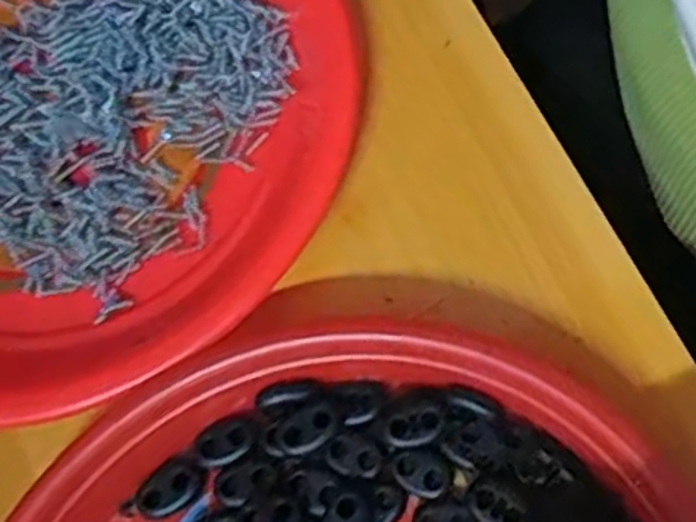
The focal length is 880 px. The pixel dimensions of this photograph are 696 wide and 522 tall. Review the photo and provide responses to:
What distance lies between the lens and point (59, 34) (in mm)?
370

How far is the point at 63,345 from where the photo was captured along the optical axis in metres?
0.332

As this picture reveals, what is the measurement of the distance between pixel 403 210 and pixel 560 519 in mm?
124

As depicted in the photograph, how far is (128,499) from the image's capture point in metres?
0.318

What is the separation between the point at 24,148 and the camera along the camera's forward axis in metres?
0.356

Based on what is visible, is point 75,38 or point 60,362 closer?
point 60,362

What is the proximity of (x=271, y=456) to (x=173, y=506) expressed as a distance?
1.38 inches

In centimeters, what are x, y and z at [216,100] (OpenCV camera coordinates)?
(-4.9, -6.3, 35.0)

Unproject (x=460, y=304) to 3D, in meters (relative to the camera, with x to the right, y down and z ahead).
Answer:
(0.041, 0.015, 0.315)

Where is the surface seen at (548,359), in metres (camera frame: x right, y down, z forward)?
(0.071, 0.034, 0.304)

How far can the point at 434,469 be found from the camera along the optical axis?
0.296 metres

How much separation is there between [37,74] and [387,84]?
13.7cm

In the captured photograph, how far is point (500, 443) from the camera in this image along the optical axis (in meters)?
0.289

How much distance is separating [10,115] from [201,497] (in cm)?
16.5

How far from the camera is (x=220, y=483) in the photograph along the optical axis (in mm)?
309

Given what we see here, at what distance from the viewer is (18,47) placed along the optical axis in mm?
374

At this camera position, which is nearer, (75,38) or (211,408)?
(211,408)

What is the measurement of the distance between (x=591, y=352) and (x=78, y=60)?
0.225m

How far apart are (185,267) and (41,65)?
104 millimetres

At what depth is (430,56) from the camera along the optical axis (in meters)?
0.349
